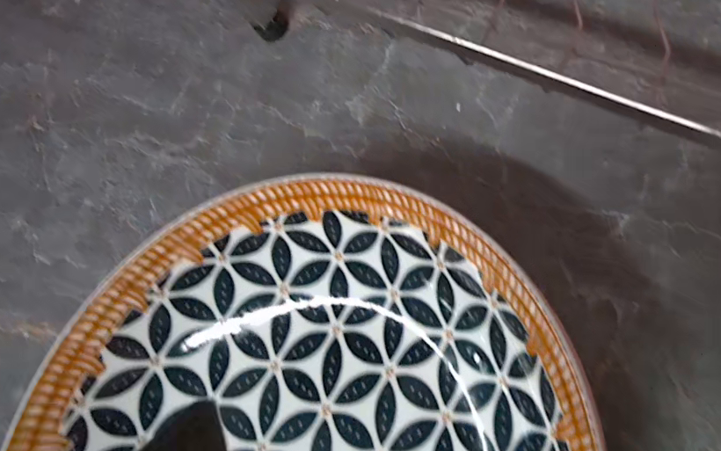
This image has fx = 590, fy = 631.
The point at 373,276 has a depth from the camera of 24.3 cm.
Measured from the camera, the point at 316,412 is 24.7 cm away.
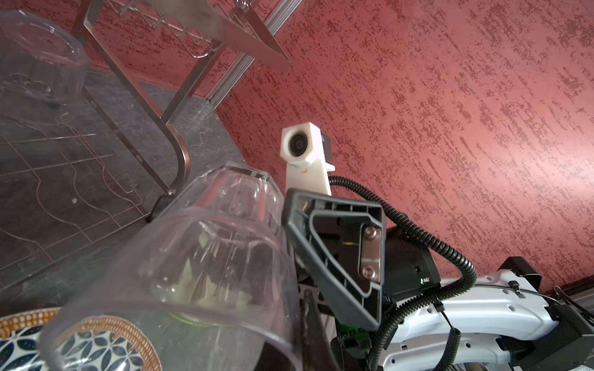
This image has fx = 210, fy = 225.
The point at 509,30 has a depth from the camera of 47.7 cm.
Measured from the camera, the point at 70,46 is 25.4 cm away.
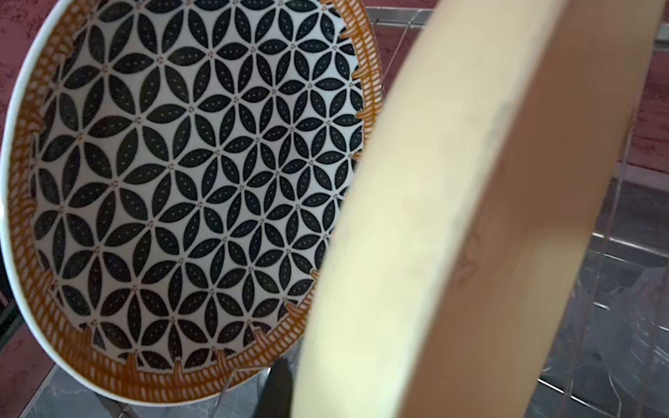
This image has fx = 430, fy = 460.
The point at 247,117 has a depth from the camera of 21.7 cm.
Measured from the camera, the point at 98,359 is 17.2 cm away.
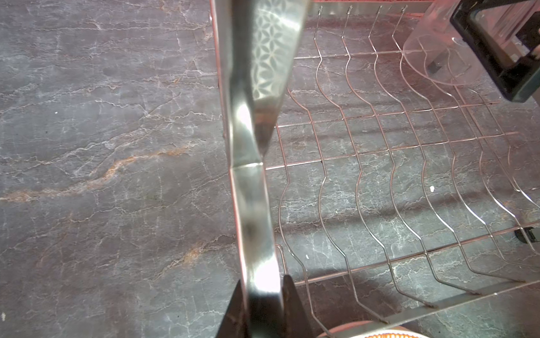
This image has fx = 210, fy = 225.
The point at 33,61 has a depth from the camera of 24.0 cm.
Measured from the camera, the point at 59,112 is 22.4 cm away.
